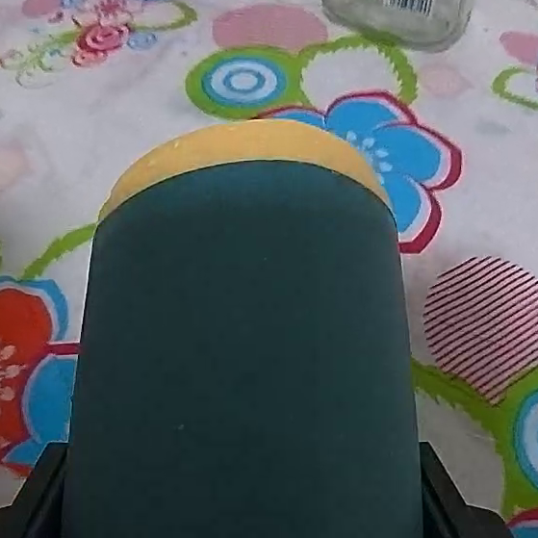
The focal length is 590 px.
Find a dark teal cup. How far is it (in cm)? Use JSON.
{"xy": [240, 526], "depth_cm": 7.7}
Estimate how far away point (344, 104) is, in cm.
24.5
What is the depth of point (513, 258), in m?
0.198
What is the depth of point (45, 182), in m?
0.221
